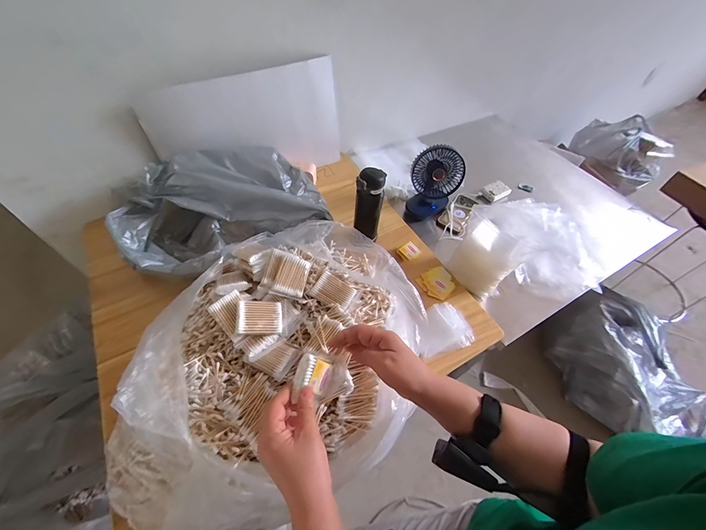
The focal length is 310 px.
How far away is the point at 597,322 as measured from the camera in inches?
41.75

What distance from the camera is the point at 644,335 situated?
1.03 metres

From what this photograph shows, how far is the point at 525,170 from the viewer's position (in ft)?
4.63

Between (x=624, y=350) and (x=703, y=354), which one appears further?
(x=703, y=354)

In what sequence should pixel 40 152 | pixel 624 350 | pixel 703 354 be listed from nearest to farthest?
pixel 40 152, pixel 624 350, pixel 703 354

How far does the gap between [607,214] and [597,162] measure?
1.939 feet

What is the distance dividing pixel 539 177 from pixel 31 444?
1.84 meters

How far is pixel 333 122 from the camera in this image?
3.151 ft

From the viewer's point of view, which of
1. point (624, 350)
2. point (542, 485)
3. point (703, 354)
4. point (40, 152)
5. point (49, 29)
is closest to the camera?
point (542, 485)

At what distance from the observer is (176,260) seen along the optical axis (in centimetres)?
70.9

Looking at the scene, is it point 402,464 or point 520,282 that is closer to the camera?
point 520,282

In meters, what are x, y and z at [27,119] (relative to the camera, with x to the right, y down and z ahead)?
(-0.658, -0.293, 0.621)

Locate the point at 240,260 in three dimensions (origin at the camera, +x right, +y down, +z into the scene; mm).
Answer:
(-219, -8, 602)

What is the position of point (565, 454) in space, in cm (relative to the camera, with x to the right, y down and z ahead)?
(24.6, 21.9, 35.7)

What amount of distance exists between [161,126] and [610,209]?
1.57 metres

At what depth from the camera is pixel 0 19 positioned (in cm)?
52.6

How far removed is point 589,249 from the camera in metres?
1.43

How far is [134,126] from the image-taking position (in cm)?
70.7

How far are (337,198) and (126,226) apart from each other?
1.894 ft

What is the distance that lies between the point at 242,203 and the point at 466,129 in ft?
3.96

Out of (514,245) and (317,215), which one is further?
(317,215)

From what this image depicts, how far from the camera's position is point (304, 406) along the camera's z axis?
0.35 m

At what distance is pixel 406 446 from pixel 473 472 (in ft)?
2.68
